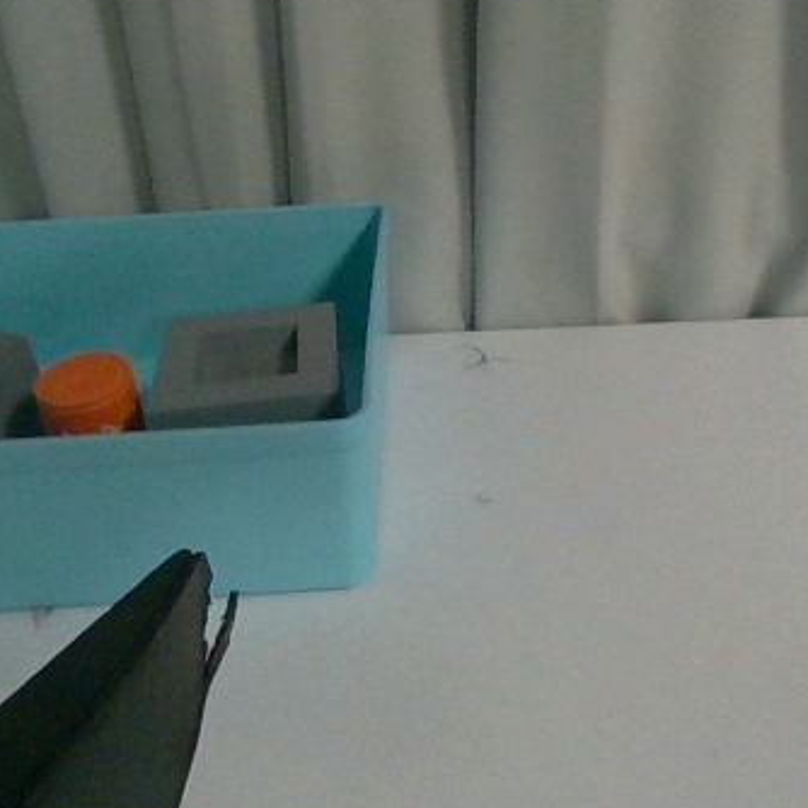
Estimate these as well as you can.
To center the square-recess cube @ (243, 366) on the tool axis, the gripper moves 130 mm left and 183 mm down.
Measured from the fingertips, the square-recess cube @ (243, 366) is 406 mm away.
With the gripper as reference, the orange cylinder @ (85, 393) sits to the left.
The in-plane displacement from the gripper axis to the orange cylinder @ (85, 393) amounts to 199 mm left and 181 mm down.
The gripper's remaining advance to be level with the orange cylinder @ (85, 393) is 310 mm.
